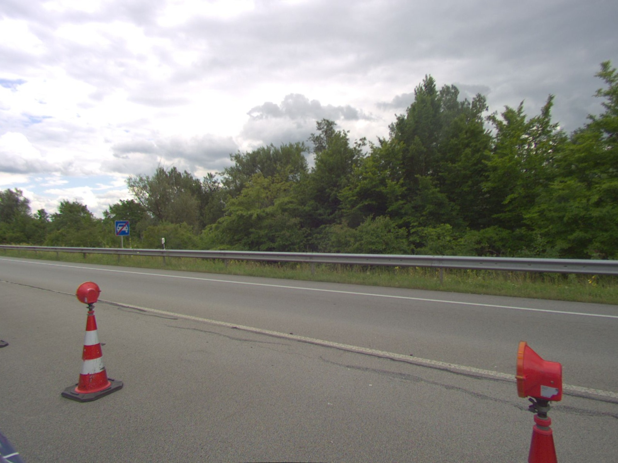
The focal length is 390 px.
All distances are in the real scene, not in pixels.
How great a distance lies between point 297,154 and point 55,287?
1628 cm

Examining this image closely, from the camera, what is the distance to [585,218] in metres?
12.8

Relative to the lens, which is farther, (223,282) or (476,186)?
(476,186)

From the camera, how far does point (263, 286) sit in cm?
1045

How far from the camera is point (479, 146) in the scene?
16879 mm

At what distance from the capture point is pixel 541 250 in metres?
14.9

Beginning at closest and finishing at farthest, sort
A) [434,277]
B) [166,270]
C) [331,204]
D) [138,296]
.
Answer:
[138,296] < [434,277] < [166,270] < [331,204]

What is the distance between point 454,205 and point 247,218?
946 centimetres

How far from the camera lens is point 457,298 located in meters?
8.28

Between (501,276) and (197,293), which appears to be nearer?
(197,293)

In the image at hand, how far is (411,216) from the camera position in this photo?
17.2 metres

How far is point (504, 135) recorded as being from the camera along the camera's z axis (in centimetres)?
1563

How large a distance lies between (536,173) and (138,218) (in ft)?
146

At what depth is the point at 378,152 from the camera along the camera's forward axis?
56.6ft

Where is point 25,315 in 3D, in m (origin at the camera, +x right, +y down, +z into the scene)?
(-5.39, 1.55, 7.01)

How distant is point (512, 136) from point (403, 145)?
422 centimetres

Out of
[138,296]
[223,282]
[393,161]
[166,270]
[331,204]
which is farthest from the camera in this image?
[331,204]

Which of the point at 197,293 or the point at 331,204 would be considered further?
the point at 331,204

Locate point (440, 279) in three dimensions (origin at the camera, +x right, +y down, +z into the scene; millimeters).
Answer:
(3853, 1362, 11625)

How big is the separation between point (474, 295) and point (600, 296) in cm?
225

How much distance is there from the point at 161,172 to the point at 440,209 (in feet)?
141

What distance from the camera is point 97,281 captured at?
40.2ft

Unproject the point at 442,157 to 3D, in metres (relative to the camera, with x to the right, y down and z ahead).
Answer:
(6.02, -3.25, 17.92)
